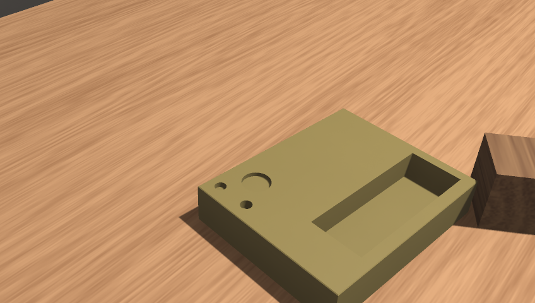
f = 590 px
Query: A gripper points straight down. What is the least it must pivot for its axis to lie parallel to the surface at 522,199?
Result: 0°
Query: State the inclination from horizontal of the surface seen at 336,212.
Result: 90°
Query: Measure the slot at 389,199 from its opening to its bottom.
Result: 2.0 cm
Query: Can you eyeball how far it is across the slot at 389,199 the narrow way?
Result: 4.0 cm
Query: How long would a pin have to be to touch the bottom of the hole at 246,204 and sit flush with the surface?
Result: 0.6 cm
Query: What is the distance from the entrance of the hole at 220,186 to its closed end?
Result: 0.4 cm
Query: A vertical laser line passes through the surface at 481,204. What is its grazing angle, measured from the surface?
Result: 0°
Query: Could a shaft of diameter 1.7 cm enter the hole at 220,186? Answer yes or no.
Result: no
